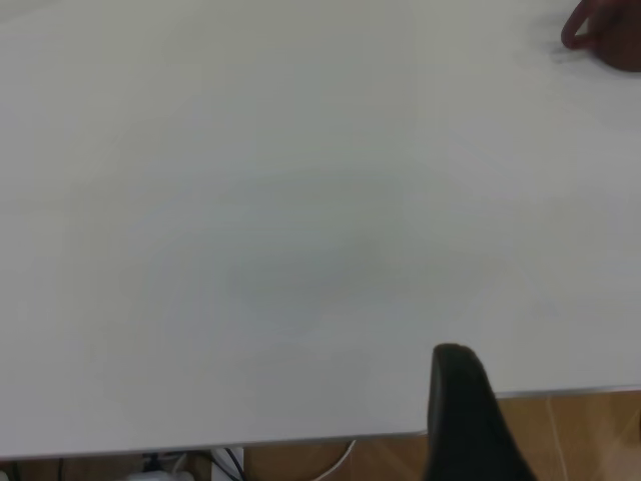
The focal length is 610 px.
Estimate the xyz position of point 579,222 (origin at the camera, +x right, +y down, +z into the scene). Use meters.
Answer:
(0.211, -0.021, 0.518)

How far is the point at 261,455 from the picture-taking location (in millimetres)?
1320

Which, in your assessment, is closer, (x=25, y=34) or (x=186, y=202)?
(x=186, y=202)

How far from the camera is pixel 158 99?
586 millimetres

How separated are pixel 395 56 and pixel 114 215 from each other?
306 millimetres

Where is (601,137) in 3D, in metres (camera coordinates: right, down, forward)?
(0.246, -0.099, 0.557)

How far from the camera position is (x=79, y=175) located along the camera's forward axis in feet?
1.804

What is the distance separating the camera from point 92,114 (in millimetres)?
579

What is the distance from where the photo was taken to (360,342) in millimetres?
476

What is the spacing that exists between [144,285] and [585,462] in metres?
1.165

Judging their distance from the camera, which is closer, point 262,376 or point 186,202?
point 262,376

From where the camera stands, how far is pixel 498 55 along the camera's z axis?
603 millimetres

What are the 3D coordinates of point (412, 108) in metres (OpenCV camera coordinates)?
(0.080, -0.131, 0.576)

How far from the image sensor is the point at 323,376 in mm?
465

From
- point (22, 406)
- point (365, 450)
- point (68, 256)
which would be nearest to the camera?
point (22, 406)

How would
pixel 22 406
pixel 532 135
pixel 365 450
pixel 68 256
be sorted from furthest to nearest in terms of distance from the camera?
pixel 365 450 → pixel 532 135 → pixel 68 256 → pixel 22 406

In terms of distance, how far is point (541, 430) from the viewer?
4.462 feet

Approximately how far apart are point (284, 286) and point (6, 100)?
0.332 meters

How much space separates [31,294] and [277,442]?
0.770 feet

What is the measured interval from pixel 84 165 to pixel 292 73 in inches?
8.35

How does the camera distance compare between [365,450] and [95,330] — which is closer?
[95,330]

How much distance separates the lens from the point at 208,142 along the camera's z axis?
0.564m

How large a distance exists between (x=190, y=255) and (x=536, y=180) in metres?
0.304
